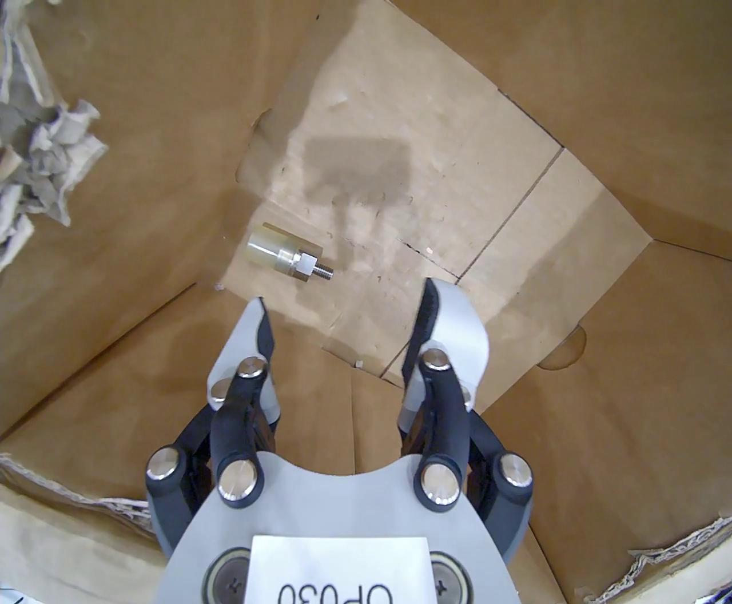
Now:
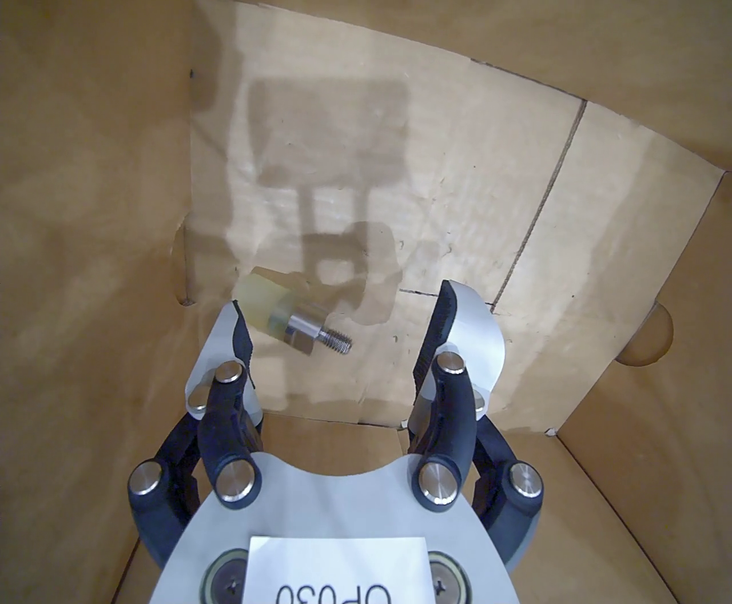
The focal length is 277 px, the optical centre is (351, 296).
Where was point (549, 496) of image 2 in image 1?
hidden
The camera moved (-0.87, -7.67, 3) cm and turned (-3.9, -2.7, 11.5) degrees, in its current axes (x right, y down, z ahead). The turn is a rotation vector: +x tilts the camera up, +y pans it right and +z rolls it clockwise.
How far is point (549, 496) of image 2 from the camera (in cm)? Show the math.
Match in image 1: hidden, so can't triangulate
Estimated depth: about 19.0 cm
